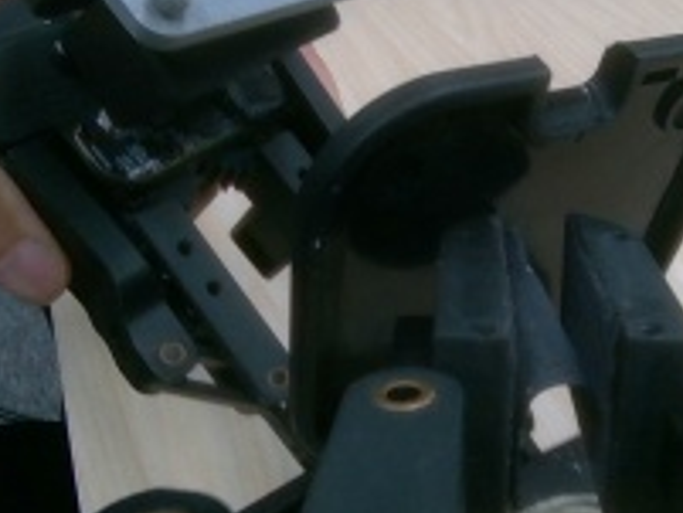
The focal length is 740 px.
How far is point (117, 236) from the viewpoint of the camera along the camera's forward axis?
15.3cm

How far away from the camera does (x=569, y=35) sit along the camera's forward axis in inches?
17.09

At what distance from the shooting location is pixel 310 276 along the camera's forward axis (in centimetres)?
8.9

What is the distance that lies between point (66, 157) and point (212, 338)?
45mm

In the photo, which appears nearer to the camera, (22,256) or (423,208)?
(423,208)

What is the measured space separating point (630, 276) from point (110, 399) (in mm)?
198

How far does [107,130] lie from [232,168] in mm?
31

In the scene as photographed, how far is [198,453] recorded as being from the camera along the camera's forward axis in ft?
0.760

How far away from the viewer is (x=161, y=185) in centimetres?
16.1

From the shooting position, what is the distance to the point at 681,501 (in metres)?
0.070

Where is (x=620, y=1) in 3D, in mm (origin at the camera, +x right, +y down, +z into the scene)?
(191, -175, 477)

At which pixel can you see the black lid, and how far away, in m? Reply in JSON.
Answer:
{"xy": [494, 178], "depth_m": 0.092}

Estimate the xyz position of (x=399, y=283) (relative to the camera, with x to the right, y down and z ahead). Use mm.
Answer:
(8, 3, 96)

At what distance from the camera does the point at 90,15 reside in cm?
13.9

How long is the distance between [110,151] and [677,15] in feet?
1.451

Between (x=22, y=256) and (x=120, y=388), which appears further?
(x=120, y=388)

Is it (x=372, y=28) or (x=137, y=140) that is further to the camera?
(x=372, y=28)

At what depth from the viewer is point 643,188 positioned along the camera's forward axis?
11.8 cm
